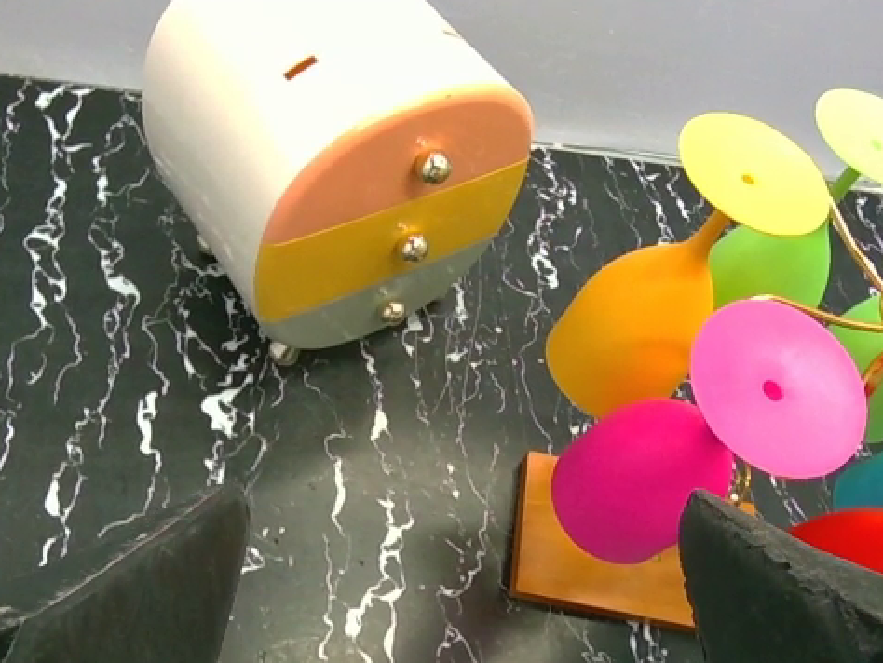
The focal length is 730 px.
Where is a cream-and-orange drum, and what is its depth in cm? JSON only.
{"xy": [339, 144], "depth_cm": 40.8}
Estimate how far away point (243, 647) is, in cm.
49.0
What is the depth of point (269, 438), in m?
0.57
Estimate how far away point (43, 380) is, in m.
0.54
